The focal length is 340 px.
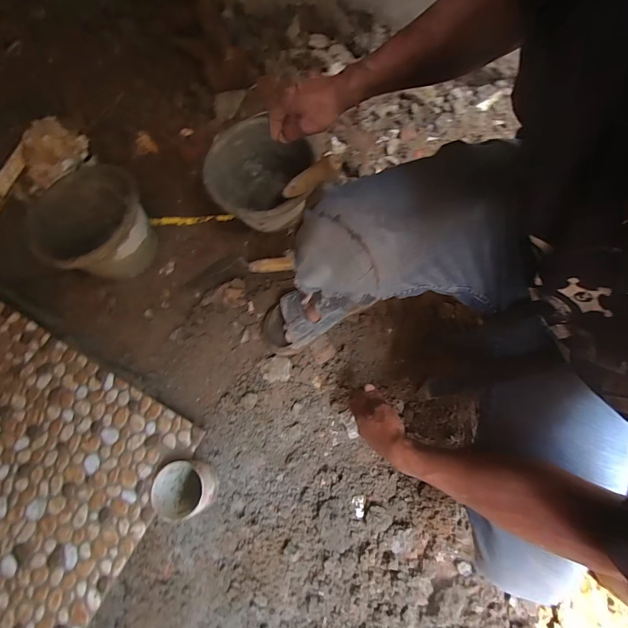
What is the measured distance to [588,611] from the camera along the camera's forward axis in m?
0.542

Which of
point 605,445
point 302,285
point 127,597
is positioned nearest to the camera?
point 302,285

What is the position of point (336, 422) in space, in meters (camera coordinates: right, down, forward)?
(0.043, 0.207, 0.647)

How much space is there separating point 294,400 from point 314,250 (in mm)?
442

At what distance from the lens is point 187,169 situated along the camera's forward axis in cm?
89.1

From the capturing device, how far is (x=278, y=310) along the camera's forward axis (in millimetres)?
689

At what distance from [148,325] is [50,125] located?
543 millimetres

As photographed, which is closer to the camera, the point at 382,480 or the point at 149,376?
the point at 382,480

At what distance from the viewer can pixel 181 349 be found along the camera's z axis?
0.708 metres

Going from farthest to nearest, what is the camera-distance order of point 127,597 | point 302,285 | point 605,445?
point 127,597, point 605,445, point 302,285

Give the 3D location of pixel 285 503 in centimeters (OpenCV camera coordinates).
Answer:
(-5.0, 33.4, 59.8)

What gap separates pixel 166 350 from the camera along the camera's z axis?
2.331 ft

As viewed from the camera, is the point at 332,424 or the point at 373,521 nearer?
the point at 373,521

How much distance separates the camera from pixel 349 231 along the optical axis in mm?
268

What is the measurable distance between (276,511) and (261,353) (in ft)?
0.934

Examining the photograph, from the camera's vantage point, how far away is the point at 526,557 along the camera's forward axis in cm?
38.4

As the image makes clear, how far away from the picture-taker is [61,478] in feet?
1.983

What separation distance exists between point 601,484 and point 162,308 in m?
0.773

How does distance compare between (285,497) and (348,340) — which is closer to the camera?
(285,497)

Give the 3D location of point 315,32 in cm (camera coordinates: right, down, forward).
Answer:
(0.5, -81.0, 97.6)

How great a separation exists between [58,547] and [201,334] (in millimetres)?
422

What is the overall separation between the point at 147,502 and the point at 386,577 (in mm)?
419

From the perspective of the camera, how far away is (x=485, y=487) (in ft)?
1.231
